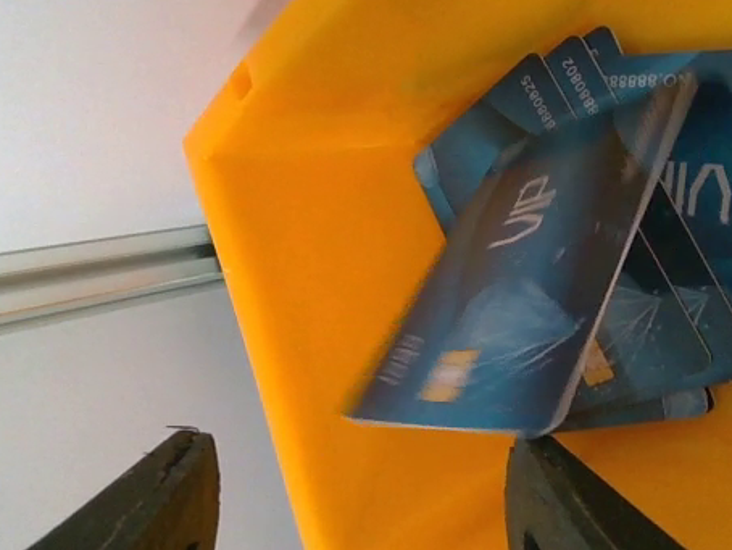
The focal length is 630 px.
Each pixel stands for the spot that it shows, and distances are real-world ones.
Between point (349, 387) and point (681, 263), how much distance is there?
0.270 feet

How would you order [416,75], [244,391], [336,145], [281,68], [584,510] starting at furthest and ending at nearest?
1. [244,391]
2. [336,145]
3. [416,75]
4. [281,68]
5. [584,510]

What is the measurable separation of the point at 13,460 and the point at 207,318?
11.7 centimetres

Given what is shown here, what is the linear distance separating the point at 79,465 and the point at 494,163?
241mm

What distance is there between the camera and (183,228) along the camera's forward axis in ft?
1.118

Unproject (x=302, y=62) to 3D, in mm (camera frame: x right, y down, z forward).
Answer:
(-13, -44, 127)

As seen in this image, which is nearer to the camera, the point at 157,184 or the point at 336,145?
the point at 336,145

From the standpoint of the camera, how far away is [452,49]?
14.2cm

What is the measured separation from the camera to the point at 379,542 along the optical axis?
14.3cm

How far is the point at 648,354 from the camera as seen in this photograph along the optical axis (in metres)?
0.146

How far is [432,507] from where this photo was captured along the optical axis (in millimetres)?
151

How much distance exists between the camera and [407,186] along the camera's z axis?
0.191 meters

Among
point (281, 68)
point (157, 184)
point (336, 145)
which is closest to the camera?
point (281, 68)

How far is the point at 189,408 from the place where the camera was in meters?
0.334

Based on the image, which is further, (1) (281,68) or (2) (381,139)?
(2) (381,139)

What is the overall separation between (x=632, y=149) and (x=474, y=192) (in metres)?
0.048

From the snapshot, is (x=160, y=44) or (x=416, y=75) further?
(x=160, y=44)

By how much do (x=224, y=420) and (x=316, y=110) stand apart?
23.4 cm

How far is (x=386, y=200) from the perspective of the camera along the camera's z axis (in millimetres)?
185

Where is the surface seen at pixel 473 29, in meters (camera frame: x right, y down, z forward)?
(0.023, -0.054, 0.136)

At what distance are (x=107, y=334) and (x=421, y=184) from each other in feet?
0.680

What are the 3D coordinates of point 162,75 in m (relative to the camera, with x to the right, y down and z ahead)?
(-0.066, -0.065, 0.200)

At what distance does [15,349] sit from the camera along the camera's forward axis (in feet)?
0.969
